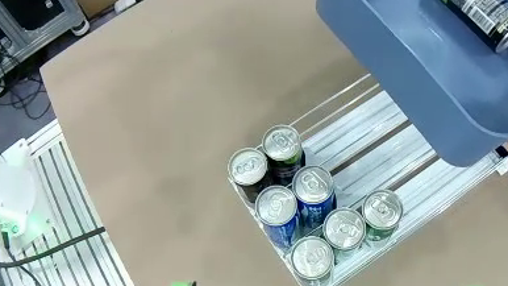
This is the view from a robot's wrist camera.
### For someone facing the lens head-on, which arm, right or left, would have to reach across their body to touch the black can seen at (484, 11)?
Right.

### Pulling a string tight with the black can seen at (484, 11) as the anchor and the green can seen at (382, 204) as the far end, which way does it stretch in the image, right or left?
Left.

